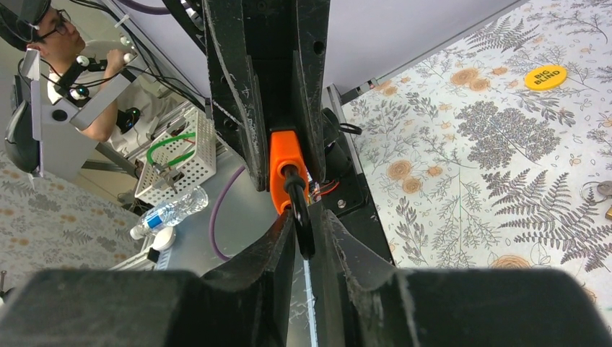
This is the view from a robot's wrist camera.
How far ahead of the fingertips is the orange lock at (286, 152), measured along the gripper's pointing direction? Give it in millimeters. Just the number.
28
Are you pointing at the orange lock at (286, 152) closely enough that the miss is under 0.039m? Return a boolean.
true
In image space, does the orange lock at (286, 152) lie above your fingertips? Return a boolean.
true
